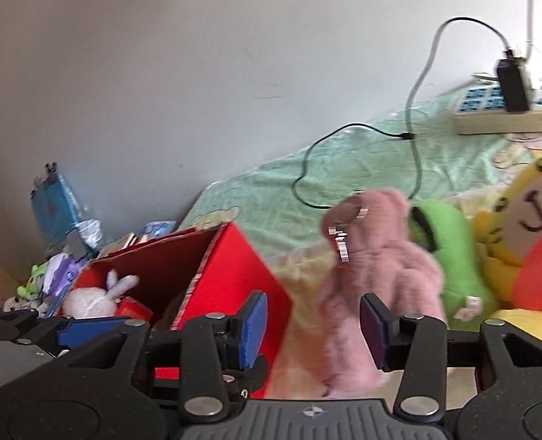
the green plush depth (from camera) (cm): 25.6
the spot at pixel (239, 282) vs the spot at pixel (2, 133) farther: spot at pixel (2, 133)
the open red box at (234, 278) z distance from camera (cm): 33.2
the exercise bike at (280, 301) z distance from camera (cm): no exercise bike in view
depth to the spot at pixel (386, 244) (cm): 26.0
